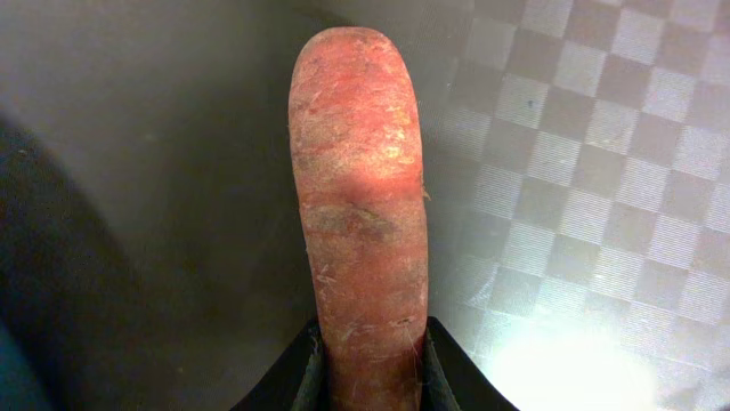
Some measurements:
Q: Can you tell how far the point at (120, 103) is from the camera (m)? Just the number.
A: 0.099
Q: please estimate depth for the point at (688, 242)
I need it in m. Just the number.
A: 0.100
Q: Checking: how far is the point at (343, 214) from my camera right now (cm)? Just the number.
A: 7.4
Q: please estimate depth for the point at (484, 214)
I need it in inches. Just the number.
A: 3.9
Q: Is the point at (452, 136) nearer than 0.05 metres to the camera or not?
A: No.
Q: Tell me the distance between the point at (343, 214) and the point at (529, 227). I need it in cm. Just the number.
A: 5.4
